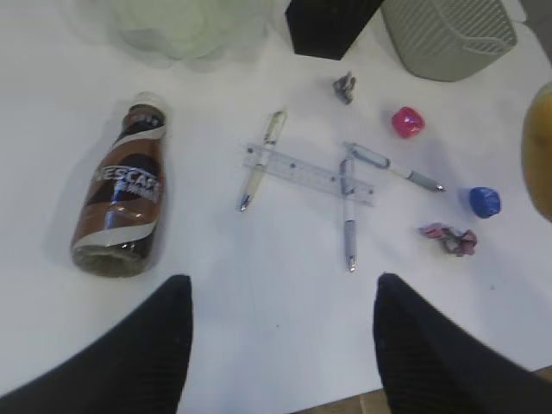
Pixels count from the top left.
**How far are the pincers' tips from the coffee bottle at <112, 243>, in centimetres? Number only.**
21.5

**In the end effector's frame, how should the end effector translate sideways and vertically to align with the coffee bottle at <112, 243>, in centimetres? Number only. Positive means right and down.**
[-11.9, 6.8]

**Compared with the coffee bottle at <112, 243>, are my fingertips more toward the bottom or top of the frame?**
bottom

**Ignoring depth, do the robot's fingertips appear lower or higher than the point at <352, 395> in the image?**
higher

